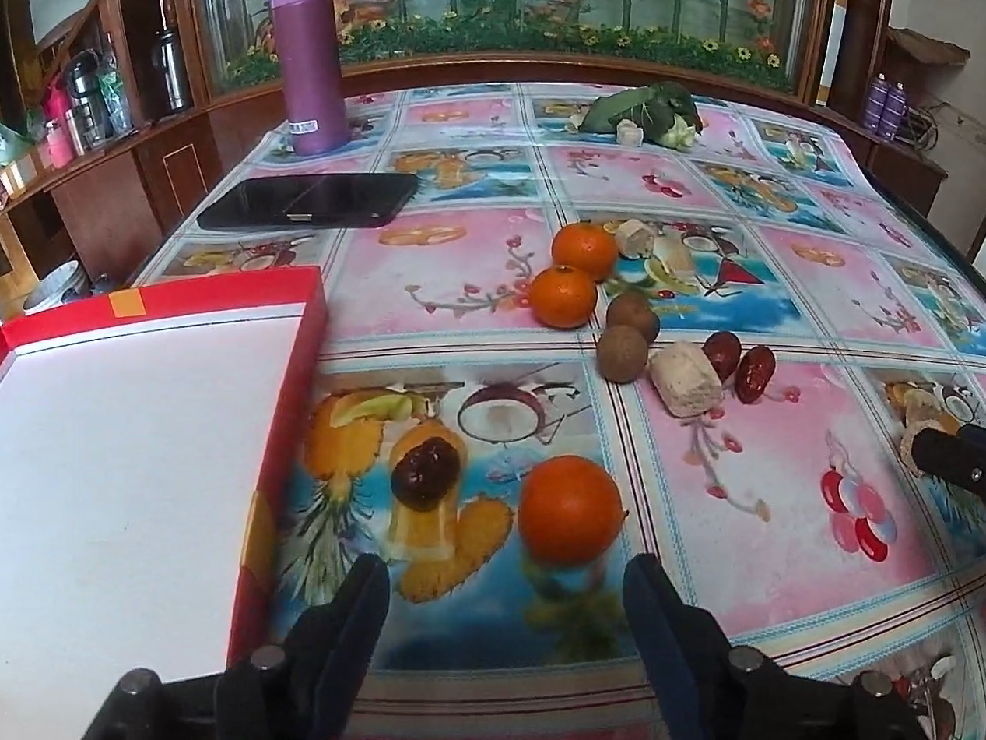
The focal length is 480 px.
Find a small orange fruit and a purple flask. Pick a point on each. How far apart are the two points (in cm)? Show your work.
Small orange fruit: at (570, 519), depth ≈ 13.0 cm
Purple flask: at (318, 111), depth ≈ 37.0 cm
Gap in the image plane ≈ 40.5 cm
Depth gap = 37.0 - 13.0 = 24.0 cm
Total distance = sqrt(gap in the image plane^2 + depth gap^2) = sqrt(40.5^2 + 24.0^2) = 47.1 cm
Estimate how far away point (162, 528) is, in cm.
14.5
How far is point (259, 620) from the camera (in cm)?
12.5
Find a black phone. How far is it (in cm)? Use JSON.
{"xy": [323, 199], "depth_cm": 29.6}
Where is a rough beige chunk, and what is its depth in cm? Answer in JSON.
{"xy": [686, 382], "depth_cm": 17.4}
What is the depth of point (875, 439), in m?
0.182
